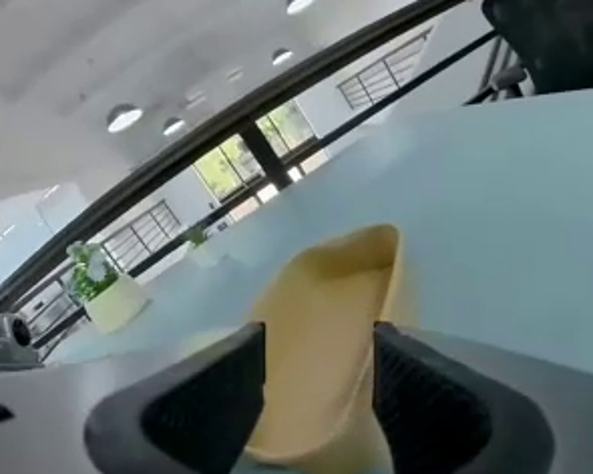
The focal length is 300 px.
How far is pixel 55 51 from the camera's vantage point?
2945 mm

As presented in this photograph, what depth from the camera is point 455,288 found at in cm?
18.2

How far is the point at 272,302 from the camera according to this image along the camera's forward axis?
0.671 feet

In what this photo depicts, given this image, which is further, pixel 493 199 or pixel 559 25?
pixel 559 25

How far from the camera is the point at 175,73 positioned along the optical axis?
16.793 ft

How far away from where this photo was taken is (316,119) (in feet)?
21.220

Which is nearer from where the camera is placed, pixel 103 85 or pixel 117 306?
pixel 117 306

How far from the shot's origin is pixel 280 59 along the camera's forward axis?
5.740m

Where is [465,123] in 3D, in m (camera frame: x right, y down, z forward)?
(0.264, -0.170, 0.407)

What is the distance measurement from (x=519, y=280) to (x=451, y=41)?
112.74 inches

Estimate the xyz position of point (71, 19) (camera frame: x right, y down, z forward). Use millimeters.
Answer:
(-2858, -2500, 2671)

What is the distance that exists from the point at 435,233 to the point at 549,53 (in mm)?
1018

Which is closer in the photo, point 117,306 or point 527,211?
point 527,211

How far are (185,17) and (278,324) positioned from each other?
5383 mm

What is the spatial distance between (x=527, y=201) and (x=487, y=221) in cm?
3.5

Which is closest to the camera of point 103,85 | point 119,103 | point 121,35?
point 121,35

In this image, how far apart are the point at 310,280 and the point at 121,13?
4.773 meters

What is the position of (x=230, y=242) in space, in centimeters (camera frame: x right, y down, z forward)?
(-13.6, 1.2, 62.4)

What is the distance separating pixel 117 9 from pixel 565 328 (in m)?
4.827

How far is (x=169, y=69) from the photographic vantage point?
4909 millimetres

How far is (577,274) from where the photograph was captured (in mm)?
125

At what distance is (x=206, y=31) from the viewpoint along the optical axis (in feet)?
14.782

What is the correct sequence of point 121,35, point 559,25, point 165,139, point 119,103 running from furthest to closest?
1. point 165,139
2. point 119,103
3. point 121,35
4. point 559,25
